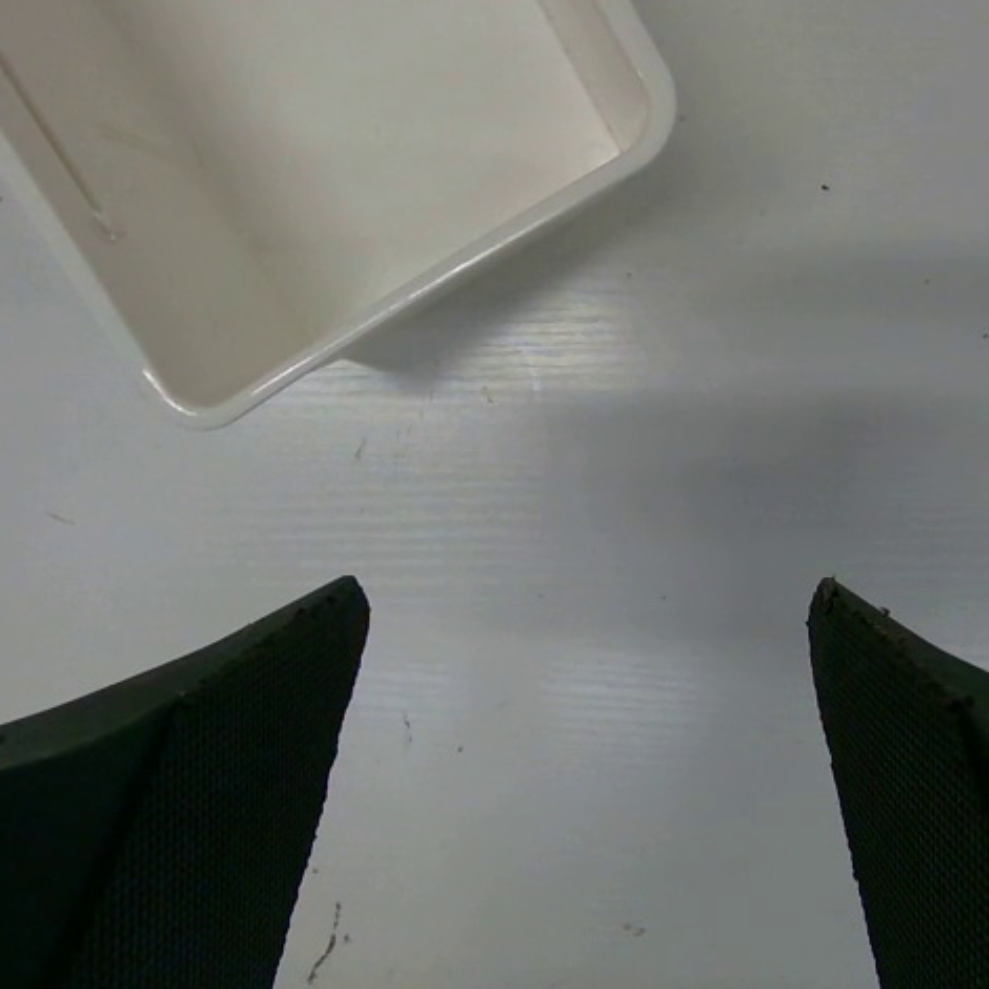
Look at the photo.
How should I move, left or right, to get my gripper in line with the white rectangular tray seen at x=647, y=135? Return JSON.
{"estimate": "right"}
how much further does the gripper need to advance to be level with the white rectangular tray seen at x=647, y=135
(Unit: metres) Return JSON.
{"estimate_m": 0.095}
